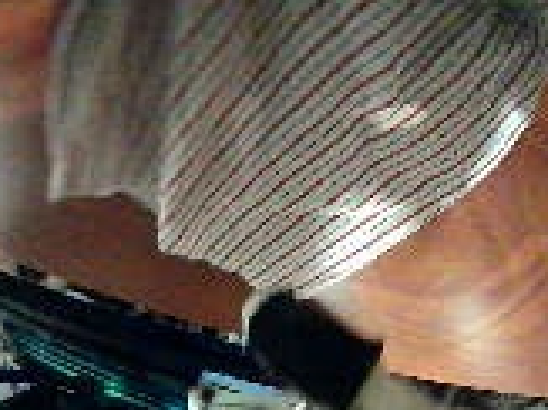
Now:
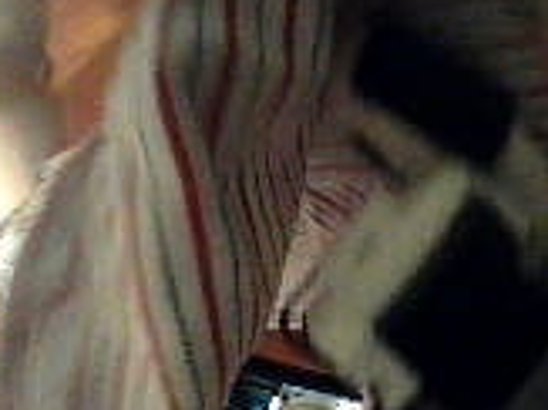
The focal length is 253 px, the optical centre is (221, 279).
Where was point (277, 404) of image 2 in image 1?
[197, 405]
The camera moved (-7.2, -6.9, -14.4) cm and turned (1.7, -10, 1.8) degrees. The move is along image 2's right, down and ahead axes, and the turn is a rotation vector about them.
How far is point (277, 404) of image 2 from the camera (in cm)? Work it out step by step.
In image 1: (197, 405)
Lens distortion: too large to triangulate
Estimated depth ≈ 39.7 cm
